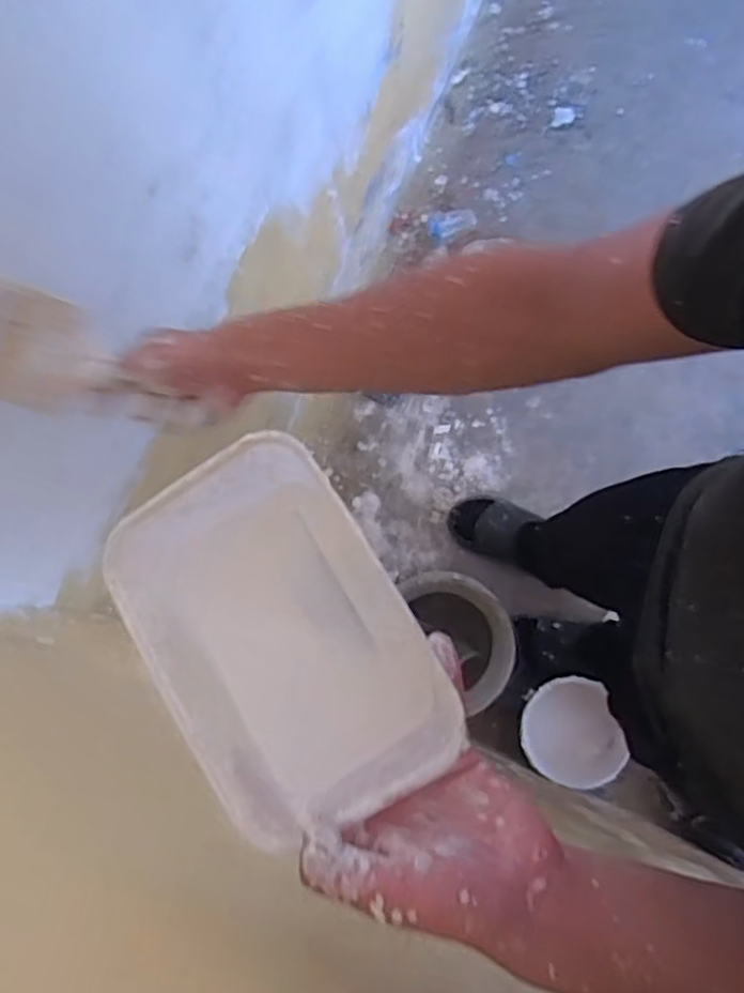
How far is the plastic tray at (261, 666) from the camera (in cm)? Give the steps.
Opposite edges: (186, 474), (377, 812)
Physical size ≈ 18.5 cm
Size in pixels = √((377 - 186)² + (812 - 474)²) = 388 px
Focal length ≈ 720 px
Depth = focal length · physical size / size in pixels = 720 · 18.5 / 388 = 34.3 cm
